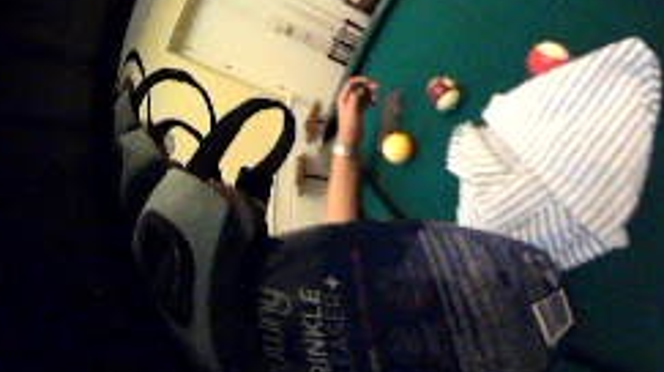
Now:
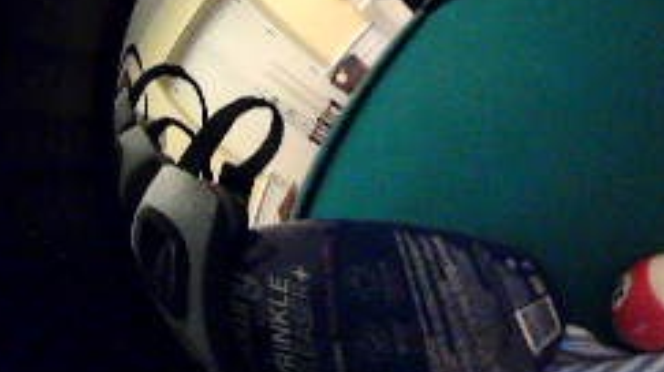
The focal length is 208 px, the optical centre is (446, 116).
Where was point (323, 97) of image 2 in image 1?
[338, 17]
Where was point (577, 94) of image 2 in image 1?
out of view
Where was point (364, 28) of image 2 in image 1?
out of view
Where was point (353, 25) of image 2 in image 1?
out of view
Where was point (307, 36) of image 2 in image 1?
out of view
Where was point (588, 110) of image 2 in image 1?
out of view
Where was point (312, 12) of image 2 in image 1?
out of view
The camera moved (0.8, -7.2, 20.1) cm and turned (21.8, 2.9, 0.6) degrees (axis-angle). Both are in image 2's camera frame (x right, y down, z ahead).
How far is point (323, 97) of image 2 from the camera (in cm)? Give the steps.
Same point in image 1: (338, 17)
Lens distortion: too large to triangulate
Depth: about 218.9 cm
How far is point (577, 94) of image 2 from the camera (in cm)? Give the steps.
Same point in image 1: out of view, so can't triangulate
Depth: about 20.4 cm
